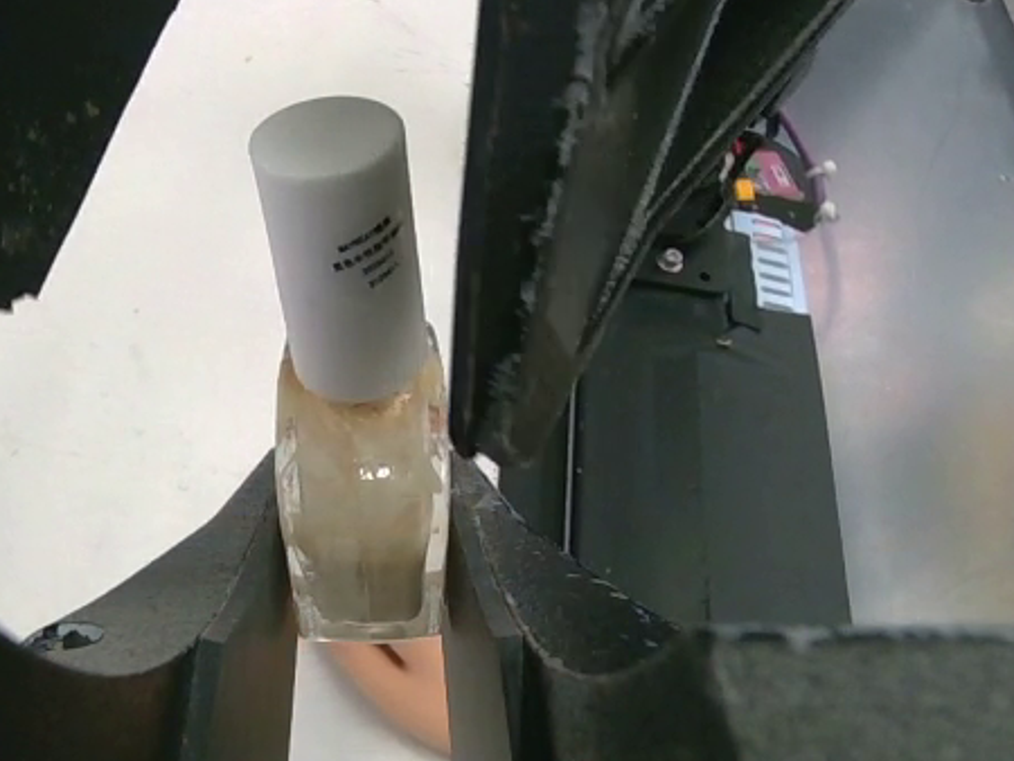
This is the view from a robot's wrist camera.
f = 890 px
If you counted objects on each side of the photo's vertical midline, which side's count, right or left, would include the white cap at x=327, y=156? left
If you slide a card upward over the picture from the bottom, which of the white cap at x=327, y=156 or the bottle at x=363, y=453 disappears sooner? the bottle
